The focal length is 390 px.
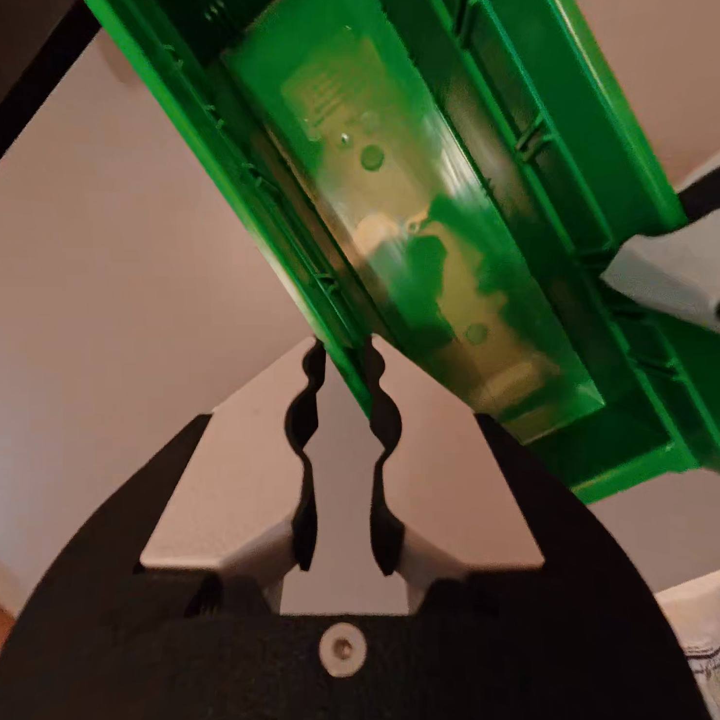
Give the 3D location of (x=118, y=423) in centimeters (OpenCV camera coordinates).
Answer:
(-21.4, 5.7, 33.6)

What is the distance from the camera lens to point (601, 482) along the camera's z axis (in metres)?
0.184

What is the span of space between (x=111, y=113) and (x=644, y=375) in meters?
0.352

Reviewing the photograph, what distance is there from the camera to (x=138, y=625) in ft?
0.174

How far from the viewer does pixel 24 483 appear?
1.194 feet

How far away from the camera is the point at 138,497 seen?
2.82 inches

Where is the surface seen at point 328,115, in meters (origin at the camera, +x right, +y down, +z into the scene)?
(-0.017, -0.127, 0.213)

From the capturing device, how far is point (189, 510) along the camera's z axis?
0.229ft

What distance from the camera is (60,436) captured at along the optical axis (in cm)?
34.6

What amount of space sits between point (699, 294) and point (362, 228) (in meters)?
0.167

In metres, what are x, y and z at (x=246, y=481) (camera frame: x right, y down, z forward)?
(-0.023, 0.024, 0.076)

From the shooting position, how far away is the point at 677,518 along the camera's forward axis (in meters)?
0.307

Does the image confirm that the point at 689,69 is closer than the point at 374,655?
No

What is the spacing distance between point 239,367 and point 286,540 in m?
0.260

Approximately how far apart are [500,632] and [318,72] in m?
0.246

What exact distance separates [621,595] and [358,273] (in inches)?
7.55

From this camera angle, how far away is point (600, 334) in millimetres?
181

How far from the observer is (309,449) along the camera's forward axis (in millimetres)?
325

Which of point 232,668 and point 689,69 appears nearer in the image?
point 232,668

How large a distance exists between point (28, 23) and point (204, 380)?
0.259 m
